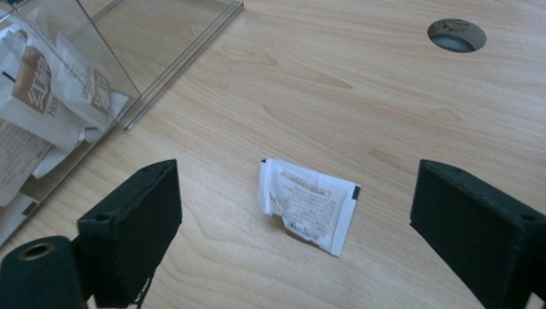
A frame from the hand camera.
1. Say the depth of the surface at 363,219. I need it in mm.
roughly 177 mm
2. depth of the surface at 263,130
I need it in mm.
roughly 218 mm
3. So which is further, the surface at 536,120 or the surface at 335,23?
the surface at 335,23
